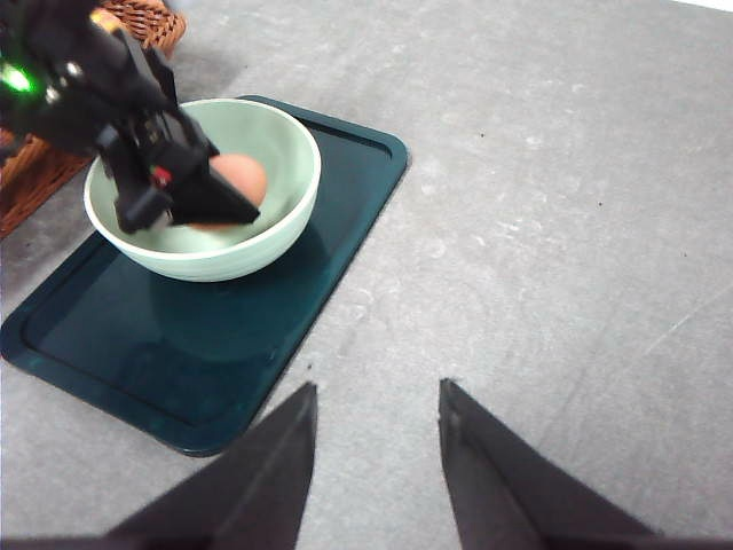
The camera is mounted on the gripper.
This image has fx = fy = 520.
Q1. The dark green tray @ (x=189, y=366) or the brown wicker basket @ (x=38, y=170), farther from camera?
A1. the brown wicker basket

